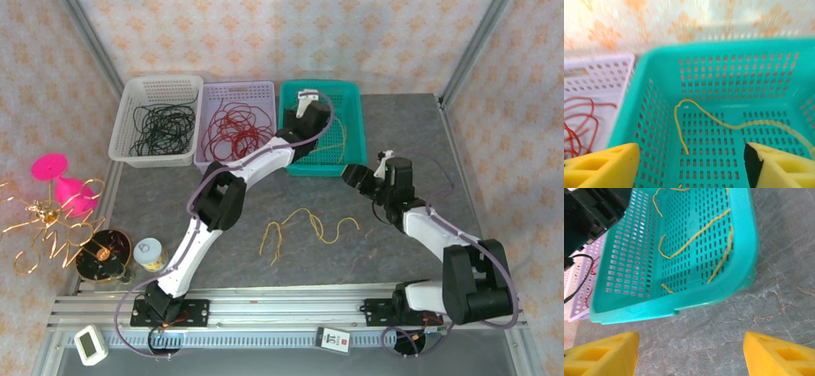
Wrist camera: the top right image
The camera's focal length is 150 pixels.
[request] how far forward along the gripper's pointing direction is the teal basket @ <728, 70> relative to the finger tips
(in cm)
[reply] 15.1
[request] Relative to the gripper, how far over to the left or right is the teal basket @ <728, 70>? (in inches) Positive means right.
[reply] +2.2
